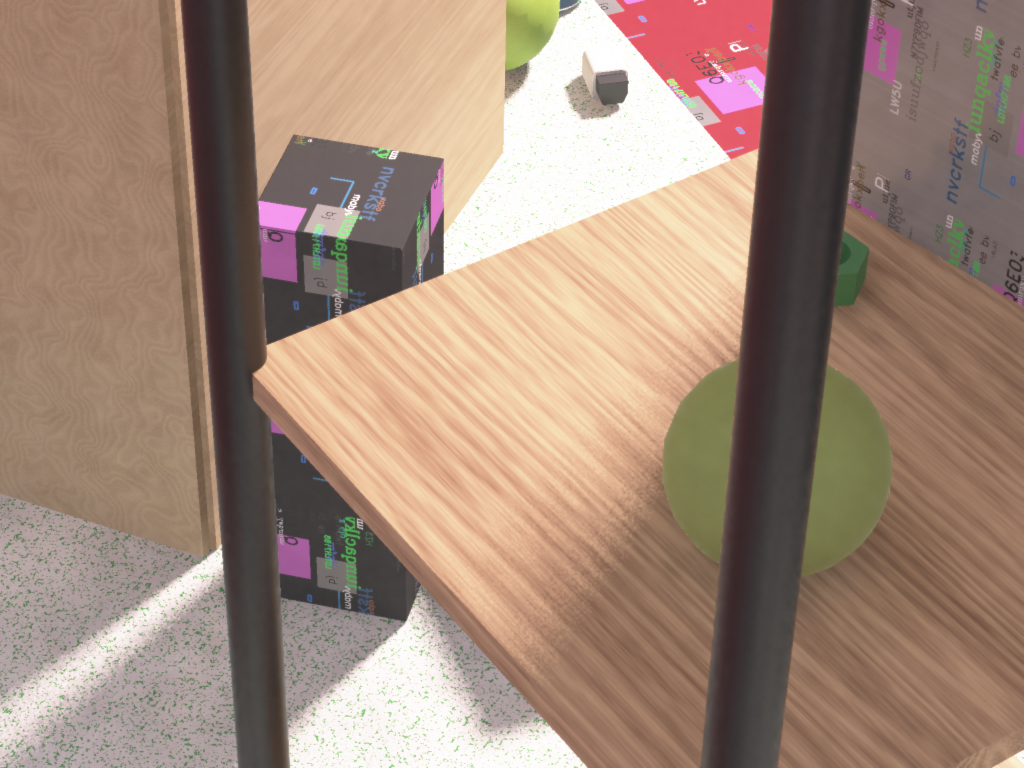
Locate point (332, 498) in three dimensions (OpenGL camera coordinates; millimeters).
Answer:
(-79, -50, -1175)

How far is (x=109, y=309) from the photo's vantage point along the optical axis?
1.166m

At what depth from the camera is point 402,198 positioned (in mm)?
1101

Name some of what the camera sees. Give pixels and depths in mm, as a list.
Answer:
- plug (605,74): 1522 mm

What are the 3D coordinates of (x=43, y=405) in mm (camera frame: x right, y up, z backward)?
(-214, -10, -1223)

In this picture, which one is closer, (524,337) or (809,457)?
(809,457)

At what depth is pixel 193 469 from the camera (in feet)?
3.966

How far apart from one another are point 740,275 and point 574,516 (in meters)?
0.132

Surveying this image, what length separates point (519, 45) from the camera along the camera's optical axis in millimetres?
1516

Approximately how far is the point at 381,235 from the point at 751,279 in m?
0.529

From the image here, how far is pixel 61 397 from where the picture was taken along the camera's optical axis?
121.4 cm

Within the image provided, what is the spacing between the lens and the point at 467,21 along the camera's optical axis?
54.29 inches

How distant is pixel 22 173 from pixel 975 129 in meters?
0.447

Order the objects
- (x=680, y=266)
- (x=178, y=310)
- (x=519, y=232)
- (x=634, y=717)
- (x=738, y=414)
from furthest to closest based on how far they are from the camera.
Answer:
(x=519, y=232), (x=178, y=310), (x=680, y=266), (x=634, y=717), (x=738, y=414)

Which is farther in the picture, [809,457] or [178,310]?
[178,310]

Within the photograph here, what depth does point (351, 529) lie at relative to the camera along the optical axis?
46.62 inches

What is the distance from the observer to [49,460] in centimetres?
124.5

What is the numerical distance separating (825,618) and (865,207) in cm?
19.8
